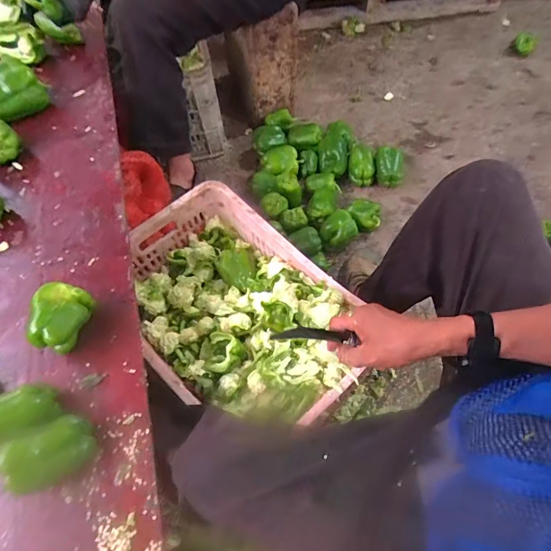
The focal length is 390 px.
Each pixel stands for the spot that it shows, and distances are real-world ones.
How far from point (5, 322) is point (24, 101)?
51.5 centimetres

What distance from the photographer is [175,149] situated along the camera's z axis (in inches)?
47.11

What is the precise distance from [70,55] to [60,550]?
1087 millimetres

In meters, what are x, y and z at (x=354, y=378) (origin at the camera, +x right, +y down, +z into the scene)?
(0.136, 0.178, 0.634)

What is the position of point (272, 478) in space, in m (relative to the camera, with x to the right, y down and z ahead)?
(-0.003, 0.260, 0.472)

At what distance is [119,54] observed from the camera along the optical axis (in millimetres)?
1004

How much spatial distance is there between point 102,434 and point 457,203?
59.7 cm

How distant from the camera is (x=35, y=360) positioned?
0.618 metres

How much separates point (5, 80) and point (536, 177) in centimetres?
143.1

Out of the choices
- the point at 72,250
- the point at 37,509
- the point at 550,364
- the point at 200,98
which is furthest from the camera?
the point at 200,98

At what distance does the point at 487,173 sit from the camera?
519mm

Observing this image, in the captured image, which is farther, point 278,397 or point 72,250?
point 72,250

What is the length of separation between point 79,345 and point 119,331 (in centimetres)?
6.1

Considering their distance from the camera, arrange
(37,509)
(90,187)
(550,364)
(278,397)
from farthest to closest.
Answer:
1. (90,187)
2. (278,397)
3. (37,509)
4. (550,364)

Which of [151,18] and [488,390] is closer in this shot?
[488,390]

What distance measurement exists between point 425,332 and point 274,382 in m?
0.287

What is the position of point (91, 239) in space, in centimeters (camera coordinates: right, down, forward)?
(-33.6, -6.1, 77.2)

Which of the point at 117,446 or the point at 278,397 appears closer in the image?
the point at 117,446

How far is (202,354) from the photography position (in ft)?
2.514

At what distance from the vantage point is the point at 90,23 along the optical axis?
1.099 meters

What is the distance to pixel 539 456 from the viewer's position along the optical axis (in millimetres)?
291

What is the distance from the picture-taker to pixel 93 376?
0.587 meters

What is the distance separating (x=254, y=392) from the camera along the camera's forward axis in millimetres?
663
